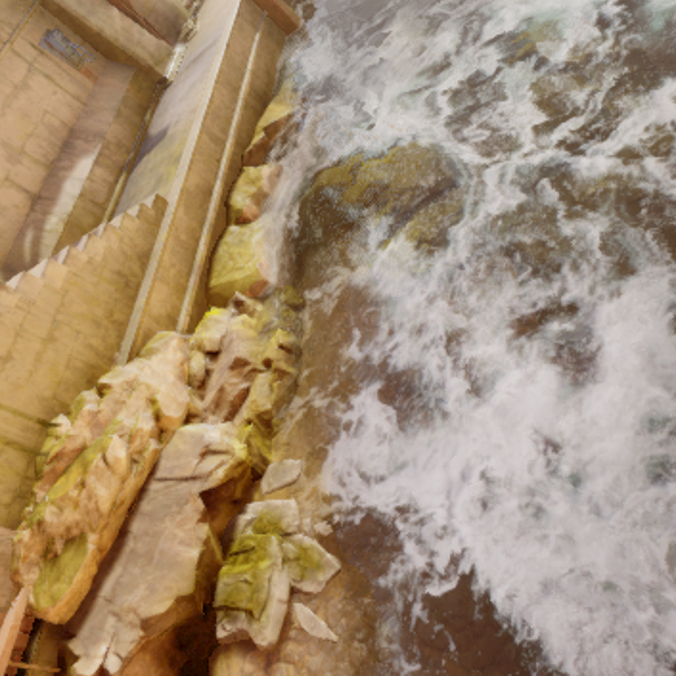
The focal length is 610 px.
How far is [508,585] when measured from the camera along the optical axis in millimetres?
5921

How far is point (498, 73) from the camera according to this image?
377 inches

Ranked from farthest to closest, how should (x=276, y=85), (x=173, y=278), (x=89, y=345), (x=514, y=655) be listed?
(x=276, y=85), (x=173, y=278), (x=89, y=345), (x=514, y=655)

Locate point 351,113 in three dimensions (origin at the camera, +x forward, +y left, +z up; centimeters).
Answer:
(1244, -28, 476)

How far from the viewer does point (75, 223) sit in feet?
36.7

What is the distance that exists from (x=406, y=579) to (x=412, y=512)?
63 centimetres

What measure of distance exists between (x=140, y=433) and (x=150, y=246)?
321cm

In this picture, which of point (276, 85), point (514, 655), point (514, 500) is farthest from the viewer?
point (276, 85)

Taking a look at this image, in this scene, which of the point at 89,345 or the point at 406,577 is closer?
the point at 406,577

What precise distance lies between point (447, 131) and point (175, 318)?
515 cm

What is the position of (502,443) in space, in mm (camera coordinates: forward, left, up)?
(6416, -1649, -1014)

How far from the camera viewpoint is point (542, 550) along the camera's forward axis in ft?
19.2

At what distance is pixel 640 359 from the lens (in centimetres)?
597

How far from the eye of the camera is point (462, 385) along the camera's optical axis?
274 inches

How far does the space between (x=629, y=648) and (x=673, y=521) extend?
1030 mm

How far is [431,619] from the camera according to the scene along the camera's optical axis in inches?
241

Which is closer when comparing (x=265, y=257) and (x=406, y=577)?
(x=406, y=577)

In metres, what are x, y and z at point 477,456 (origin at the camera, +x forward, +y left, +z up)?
(6.51, -1.42, -1.16)

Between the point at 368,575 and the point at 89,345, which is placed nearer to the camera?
the point at 368,575

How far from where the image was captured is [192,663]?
6927mm

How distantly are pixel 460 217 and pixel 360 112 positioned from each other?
17.5 feet

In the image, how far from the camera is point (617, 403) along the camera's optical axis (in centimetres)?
592

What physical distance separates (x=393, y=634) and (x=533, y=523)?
1.70 m
